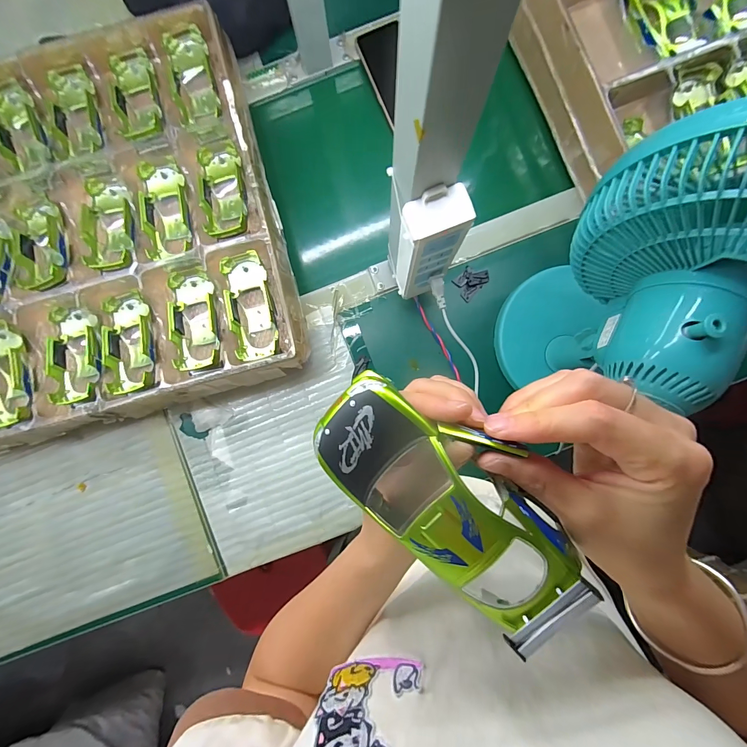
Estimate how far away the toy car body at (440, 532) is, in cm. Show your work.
Edges: (352, 379), (595, 605)
Actual span ≈ 14.3 cm
Span in pixels = √((595 − 352)² + (605 − 379)²) = 332 px
Focal length ≈ 350 px
Distance = focal length × actual span / span in pixels = 350 × 14.3 / 332 = 15.1 cm
